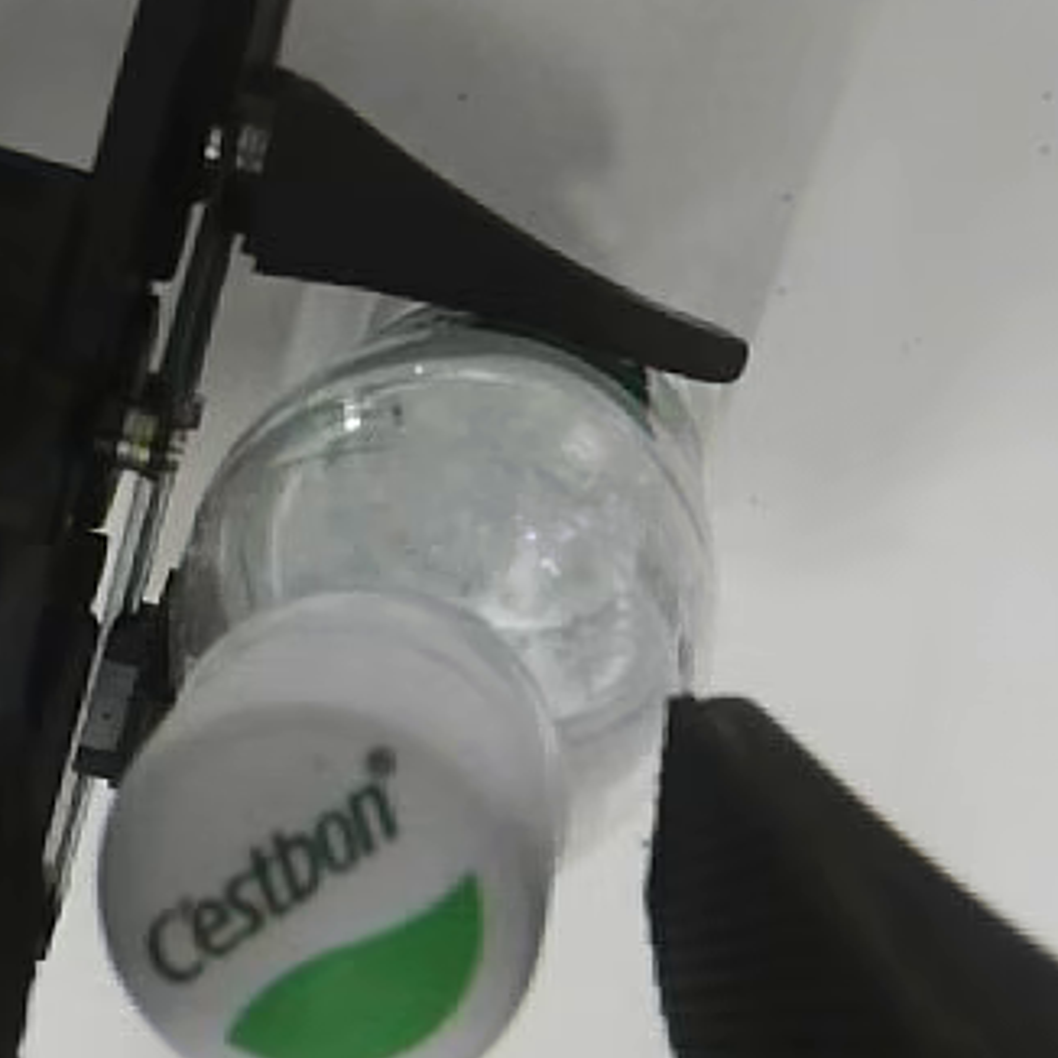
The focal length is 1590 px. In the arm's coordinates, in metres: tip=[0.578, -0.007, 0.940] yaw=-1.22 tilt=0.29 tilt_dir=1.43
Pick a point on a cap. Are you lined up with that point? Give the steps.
Cap: at (332, 851)
Spot straight below the gripper: (346, 819)
Error right in the image ≈ 0.002 m
Error up in the image ≈ 0.005 m (as if seen from straight overhead; perspective puts the point's pixel below the landing spot)
Image right, in the arm's axes = (cos(yaw), sin(yaw)) = (cos(-1.22), sin(-1.22)) = (0.344, -0.939)
Image up, in the arm's axes = (-sin(yaw), cos(yaw)) = (0.939, 0.344)
Move = error right × image right + error up × image up = 0.002 × (0.344, -0.939) + 0.005 × (0.939, 0.344) = (0.005, 0.000) m
Target = tip + move = (0.578, -0.007) + (0.005, 0.000) = (0.583, -0.007) m
Length of the move = √(0.005² + 0.000²) = 0.005 m
Lined up (within 0.02 m)? 0.005 < 0.02, so yes
